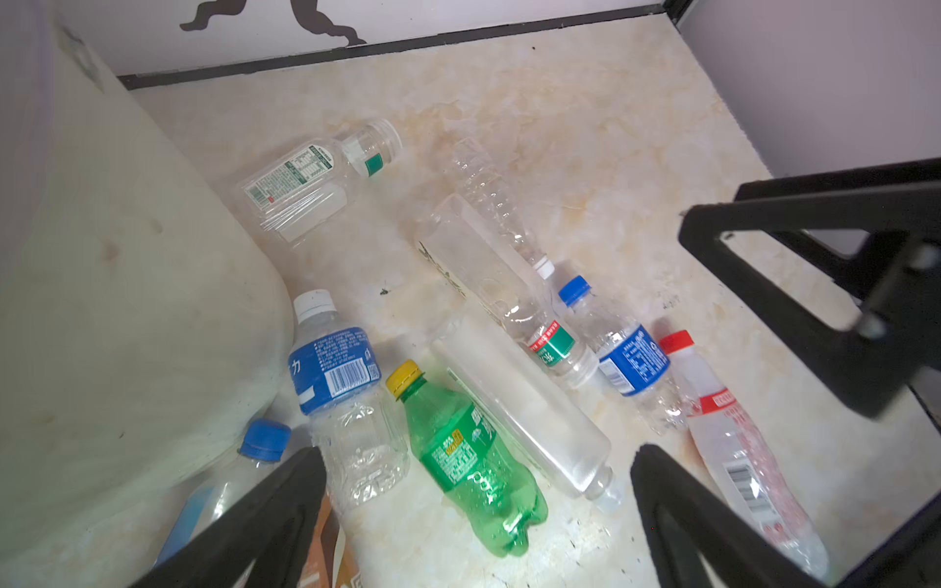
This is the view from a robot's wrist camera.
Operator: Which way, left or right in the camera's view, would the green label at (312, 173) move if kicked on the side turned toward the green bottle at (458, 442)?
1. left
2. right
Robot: 1. left
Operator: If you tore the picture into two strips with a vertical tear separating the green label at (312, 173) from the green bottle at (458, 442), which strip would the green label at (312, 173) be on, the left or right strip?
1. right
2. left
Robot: 2. left
